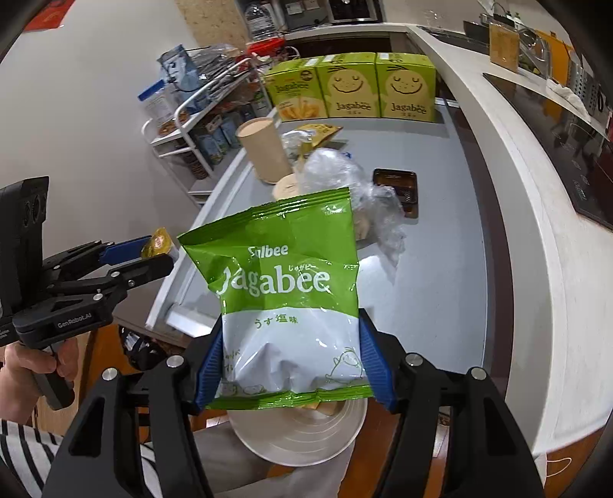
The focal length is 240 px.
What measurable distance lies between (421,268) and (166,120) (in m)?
0.720

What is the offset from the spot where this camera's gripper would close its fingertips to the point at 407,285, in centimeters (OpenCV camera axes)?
(10.8, -1.0, 8.2)

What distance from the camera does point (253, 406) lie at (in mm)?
93

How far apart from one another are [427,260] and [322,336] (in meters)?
0.171

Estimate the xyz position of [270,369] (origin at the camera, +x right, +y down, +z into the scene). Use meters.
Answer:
(-0.011, 0.049, 0.095)

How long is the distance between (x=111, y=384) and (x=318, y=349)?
0.088 metres

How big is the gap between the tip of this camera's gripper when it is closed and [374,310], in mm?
110

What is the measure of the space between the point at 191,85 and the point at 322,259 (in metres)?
0.715

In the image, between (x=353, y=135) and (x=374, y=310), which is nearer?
(x=374, y=310)

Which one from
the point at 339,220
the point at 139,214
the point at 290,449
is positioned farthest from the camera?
the point at 139,214

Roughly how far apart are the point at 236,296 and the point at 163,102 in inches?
26.86

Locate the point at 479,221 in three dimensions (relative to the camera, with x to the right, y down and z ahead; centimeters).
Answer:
(22.0, -4.4, 21.6)

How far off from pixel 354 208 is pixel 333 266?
11.4 centimetres

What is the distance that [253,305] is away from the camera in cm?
10.8

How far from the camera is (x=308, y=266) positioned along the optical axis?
0.389 feet

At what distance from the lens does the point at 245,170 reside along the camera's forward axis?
1.243 ft

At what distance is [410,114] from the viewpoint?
0.330 meters

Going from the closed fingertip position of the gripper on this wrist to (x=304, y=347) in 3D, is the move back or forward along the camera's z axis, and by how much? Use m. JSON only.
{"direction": "back", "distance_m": 0.028}

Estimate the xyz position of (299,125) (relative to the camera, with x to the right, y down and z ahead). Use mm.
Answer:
(9, -266, 417)

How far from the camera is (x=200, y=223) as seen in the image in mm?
315

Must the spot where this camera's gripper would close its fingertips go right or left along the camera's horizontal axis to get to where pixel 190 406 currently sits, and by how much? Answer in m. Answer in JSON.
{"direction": "left", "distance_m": 0.035}

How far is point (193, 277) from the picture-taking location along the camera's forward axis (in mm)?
295

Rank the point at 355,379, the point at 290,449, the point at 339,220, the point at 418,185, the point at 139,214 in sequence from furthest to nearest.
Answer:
the point at 139,214
the point at 290,449
the point at 418,185
the point at 339,220
the point at 355,379

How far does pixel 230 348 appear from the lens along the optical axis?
9.5 cm

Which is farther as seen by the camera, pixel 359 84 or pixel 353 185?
pixel 359 84

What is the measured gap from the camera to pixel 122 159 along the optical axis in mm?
534

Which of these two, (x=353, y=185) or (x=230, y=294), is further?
(x=353, y=185)
